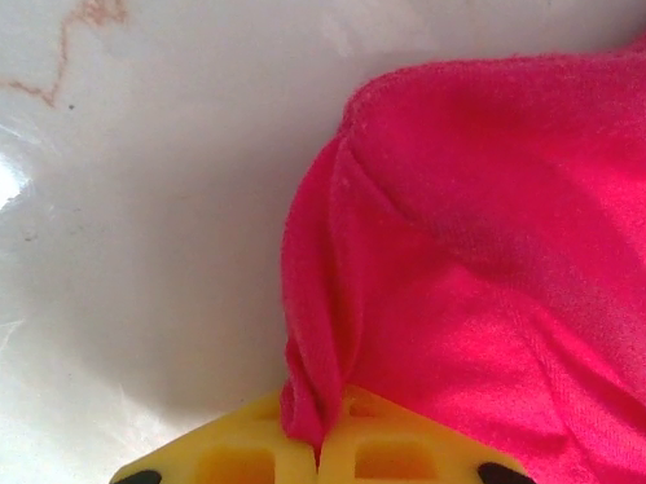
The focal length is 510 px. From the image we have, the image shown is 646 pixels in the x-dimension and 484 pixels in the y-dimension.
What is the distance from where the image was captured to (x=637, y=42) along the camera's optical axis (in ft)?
0.262

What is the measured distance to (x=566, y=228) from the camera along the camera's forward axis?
0.280 feet

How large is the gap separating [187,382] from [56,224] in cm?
3.5

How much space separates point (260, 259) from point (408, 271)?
0.080 ft

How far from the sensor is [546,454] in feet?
0.330

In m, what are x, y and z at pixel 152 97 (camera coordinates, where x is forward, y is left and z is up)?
(0.070, 0.024, 0.020)

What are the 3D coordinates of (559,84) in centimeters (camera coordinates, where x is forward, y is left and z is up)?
(7.5, -3.5, 2.3)

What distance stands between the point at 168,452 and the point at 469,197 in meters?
0.057

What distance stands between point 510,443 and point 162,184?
0.260 feet

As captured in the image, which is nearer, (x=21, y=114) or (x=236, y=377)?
(x=21, y=114)

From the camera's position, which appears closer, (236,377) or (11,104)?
(11,104)

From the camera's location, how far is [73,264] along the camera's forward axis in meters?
0.078

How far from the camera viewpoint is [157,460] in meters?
0.067

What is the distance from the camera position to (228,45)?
0.070 m

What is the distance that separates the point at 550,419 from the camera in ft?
0.322

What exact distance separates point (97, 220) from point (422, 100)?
0.170 ft

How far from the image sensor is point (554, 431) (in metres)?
0.099

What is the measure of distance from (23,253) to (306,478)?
0.052 meters

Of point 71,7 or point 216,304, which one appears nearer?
point 71,7

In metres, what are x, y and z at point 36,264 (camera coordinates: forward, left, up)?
(0.076, 0.044, -0.003)

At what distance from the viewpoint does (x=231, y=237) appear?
0.081m
